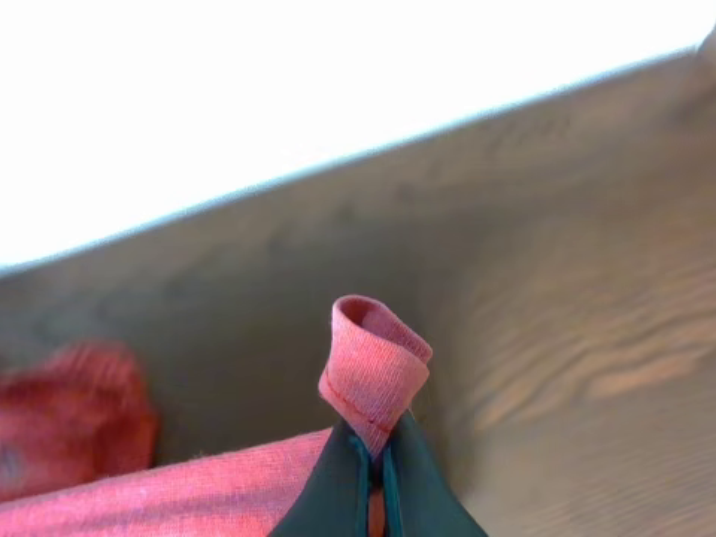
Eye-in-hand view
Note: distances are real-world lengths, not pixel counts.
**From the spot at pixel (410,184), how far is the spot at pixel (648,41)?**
A string stretched from the spot at pixel (410,184) to the spot at pixel (648,41) would measure 310 mm.

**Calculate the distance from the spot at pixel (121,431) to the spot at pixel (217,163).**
The vector from the spot at pixel (121,431) to the spot at pixel (217,163) has a length of 318 mm.

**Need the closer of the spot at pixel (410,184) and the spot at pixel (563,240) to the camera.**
Comparing the spot at pixel (410,184) and the spot at pixel (563,240), the smaller distance from the camera belongs to the spot at pixel (563,240).

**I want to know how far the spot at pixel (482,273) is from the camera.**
The spot at pixel (482,273) is at a depth of 506 mm.

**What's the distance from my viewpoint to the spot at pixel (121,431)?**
The distance from the camera to the spot at pixel (121,431) is 532 mm.

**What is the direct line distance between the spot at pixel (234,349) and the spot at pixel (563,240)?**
The distance from the spot at pixel (234,349) to the spot at pixel (563,240) is 375 mm.

